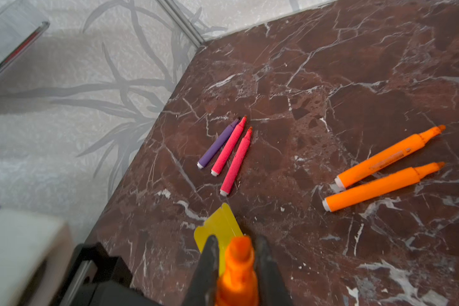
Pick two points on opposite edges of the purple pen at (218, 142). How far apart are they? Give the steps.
Physical size ≈ 12.2 cm
Opposite edges: (198, 168), (239, 118)
Size in the image = √((239 - 198)² + (168 - 118)²) = 65 px
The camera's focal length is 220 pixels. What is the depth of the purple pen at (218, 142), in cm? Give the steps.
Depth = focal length · physical size / size in the image = 220 · 12.2 / 65 = 41.3 cm
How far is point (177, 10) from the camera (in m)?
0.732
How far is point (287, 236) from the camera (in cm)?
27.3
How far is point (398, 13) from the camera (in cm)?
34.7
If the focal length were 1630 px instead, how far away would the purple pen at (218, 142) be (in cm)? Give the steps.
Depth = focal length · physical size / size in the image = 1630 · 12.2 / 65 = 305.9 cm
